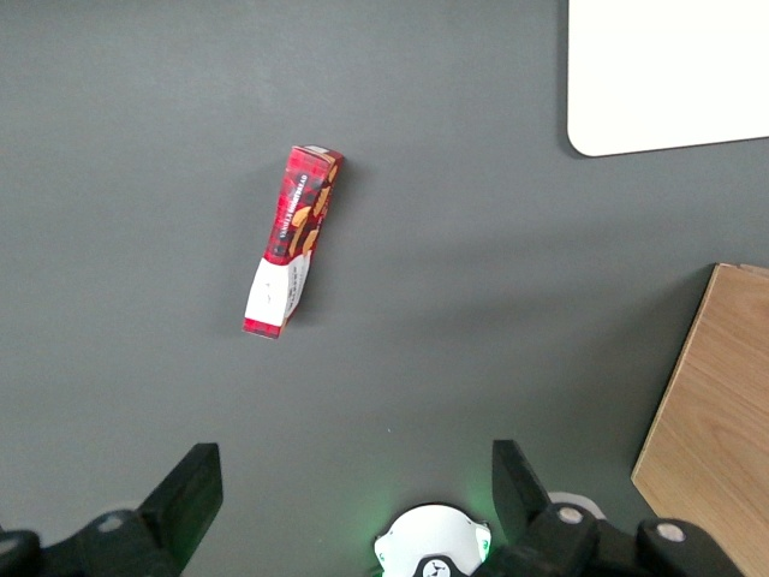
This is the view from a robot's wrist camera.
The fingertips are 43cm off the table.
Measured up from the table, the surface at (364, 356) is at 0cm.
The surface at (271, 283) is 10cm above the table.
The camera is 57cm above the table.
